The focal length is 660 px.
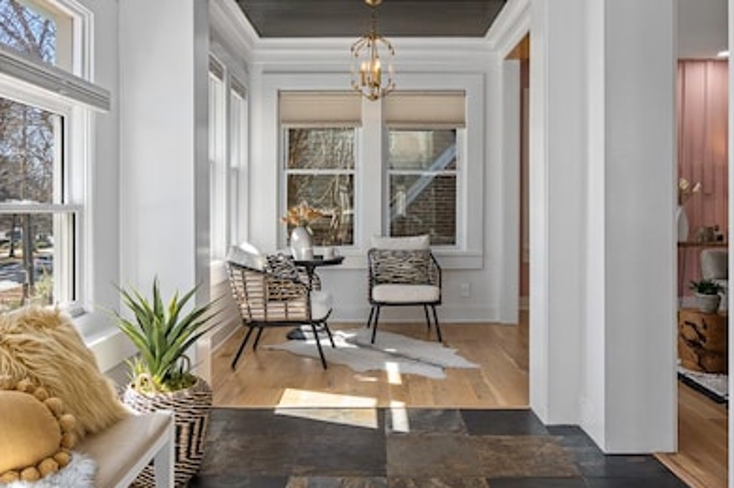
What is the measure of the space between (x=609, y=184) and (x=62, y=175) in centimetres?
258

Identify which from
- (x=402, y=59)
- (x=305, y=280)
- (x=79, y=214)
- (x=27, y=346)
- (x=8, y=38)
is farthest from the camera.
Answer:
(x=402, y=59)

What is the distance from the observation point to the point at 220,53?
16.9 ft

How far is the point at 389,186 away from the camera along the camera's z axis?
255 inches

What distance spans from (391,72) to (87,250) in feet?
12.2

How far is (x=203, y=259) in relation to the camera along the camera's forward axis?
11.9 ft

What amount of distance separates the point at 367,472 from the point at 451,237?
379cm

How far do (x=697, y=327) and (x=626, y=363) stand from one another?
64.1 inches

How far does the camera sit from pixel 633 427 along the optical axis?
321 centimetres

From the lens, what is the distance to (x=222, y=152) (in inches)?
215

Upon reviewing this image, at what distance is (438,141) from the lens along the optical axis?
6458mm

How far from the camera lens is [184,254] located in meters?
3.47

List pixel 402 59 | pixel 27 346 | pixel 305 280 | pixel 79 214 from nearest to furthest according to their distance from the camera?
pixel 27 346 → pixel 79 214 → pixel 305 280 → pixel 402 59

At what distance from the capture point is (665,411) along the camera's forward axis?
3.21 m

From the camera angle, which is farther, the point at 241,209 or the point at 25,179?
the point at 241,209

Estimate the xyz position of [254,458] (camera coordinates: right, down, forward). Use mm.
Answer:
(-518, 983, 3148)

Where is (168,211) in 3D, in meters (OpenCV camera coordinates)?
(-1.04, -0.18, 3.47)

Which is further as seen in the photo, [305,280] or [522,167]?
[522,167]

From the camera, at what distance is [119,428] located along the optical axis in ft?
7.42

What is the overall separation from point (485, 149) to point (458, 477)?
3970 mm

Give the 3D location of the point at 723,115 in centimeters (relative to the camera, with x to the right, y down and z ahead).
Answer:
(388, -140, 704)

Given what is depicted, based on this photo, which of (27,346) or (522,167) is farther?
(522,167)

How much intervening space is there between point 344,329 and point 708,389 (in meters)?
3.05
